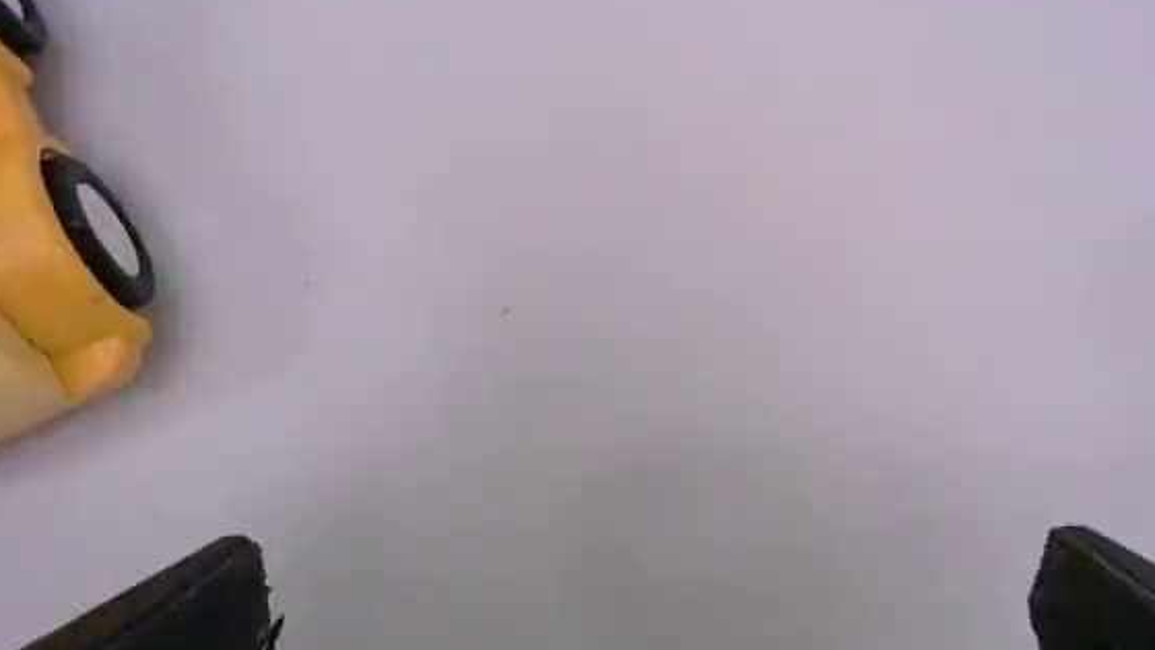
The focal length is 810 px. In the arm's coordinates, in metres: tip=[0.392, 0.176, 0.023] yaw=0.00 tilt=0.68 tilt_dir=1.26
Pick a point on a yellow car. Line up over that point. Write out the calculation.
Yellow car: at (50, 252)
Spot straight below the gripper: (580, 527)
Gap right in the picture ≈ -0.082 m
Gap up in the picture ≈ 0.044 m
Picture right, in the arm's axes = (cos(yaw), sin(yaw)) = (cos(0.00), sin(0.00)) = (1.000, 0.000)
Picture up, in the arm's axes = (-sin(yaw), cos(yaw)) = (0.000, 1.000)
Move = gap right × picture right + gap up × picture up = -0.082 × (1.000, 0.000) + 0.044 × (0.000, 1.000) = (-0.082, 0.044) m
New position = tip + move = (0.392, 0.176) + (-0.082, 0.044) = (0.310, 0.220) m
Length of the move = √((-0.082)² + 0.044²) = 0.093 m
Lined up already (within 0.02 m)? 0.093 ≥ 0.02, so no
